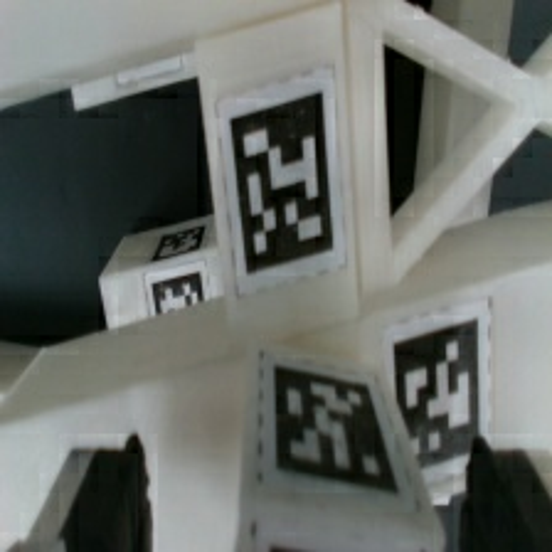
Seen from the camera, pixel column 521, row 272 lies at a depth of 94 mm.
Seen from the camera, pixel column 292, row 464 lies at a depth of 67 mm.
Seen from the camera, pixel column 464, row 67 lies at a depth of 93 mm.
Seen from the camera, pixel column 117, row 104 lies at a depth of 178 mm.
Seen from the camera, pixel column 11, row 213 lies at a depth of 184 mm.
